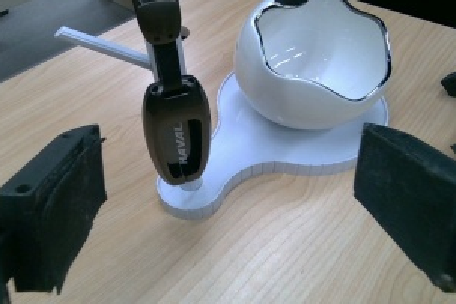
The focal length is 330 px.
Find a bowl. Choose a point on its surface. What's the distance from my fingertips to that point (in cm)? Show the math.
Where the fingertips would meet: at (222, 145), depth ≈ 11.4 cm
Bowl: at (312, 53), depth ≈ 33.6 cm
Forward = object depth − fingertip depth = 33.6 − 11.4 = 22.2 cm
Right of the fingertips ≈ 11.2 cm
Down from the fingertips ≈ -8.0 cm
Distance = √(forward² + right² + down²) = √(22.2² + 11.2² + (-8.0)²) = 26.1 cm
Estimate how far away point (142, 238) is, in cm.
25.8
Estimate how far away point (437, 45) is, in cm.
40.4
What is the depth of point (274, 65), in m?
0.331
